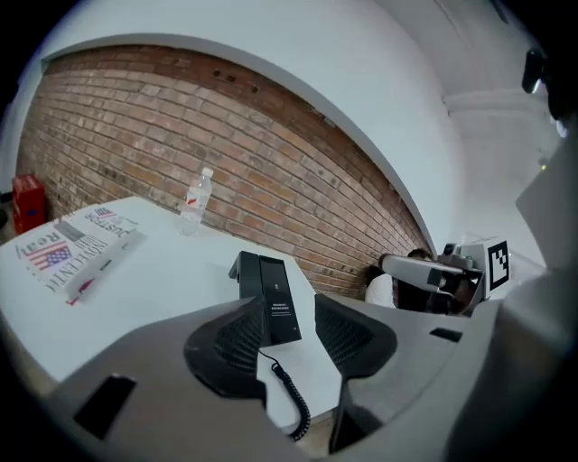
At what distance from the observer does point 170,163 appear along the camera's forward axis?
0.417 m

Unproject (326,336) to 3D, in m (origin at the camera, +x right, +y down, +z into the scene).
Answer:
(0.025, 0.072, 0.078)

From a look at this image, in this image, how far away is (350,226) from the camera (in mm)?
787

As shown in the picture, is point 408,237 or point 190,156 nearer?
point 190,156

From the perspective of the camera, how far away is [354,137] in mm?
544

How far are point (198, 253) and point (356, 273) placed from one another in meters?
1.022

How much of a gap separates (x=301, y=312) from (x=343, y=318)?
33.4 cm

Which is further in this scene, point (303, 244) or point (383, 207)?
point (383, 207)

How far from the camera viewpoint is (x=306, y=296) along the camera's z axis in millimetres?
435

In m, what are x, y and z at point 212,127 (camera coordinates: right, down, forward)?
(-0.308, -0.414, 0.429)

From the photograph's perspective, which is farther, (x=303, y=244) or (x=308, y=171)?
(x=303, y=244)

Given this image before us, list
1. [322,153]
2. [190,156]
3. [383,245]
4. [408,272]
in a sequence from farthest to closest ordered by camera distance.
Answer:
[383,245], [322,153], [190,156], [408,272]

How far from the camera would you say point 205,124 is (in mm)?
414

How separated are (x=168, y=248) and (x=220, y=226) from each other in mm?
278

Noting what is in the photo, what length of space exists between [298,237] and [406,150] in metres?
0.812

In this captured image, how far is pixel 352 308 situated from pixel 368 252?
103.1cm

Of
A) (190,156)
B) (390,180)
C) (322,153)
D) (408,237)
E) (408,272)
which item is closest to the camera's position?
(408,272)

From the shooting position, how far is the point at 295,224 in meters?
0.671

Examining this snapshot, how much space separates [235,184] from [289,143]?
297 mm

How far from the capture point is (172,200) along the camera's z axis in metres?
0.463

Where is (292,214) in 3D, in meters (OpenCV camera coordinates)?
(0.012, -0.078, 0.649)

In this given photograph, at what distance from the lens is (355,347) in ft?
0.169

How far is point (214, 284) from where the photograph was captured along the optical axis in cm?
28.6
